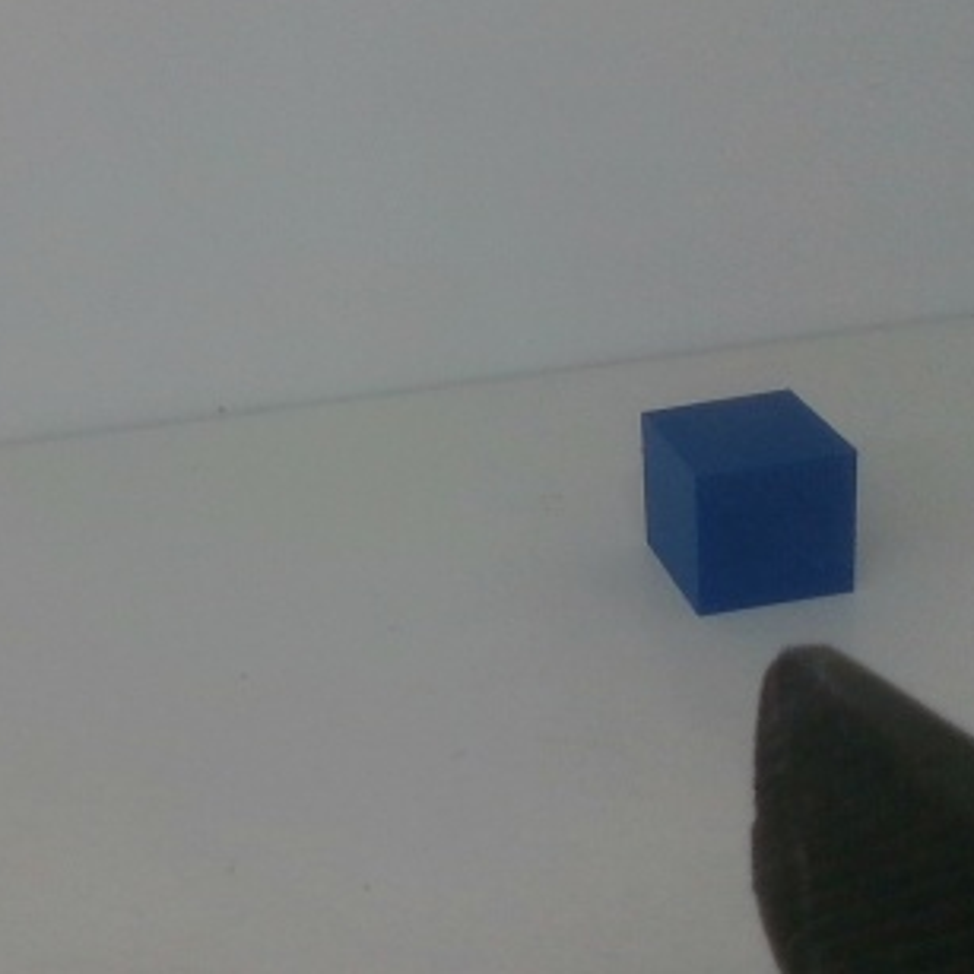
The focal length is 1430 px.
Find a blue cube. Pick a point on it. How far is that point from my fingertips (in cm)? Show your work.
Where the fingertips would meet: pixel (331, 776), depth ≈ 11.9 cm
Blue cube: pixel (747, 461), depth ≈ 42.4 cm
Ahead = object depth - fingertip depth = 42.4 - 11.9 = 30.5 cm
Right of the fingertips ≈ 13.2 cm
Down from the fingertips ≈ -1.4 cm
Straight-line distance = √(ahead² + right² + down²) = √(30.5² + 13.2² + (-1.4)²) = 33.3 cm
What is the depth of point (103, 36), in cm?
56.5
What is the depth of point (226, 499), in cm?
55.9
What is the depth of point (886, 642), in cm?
41.7
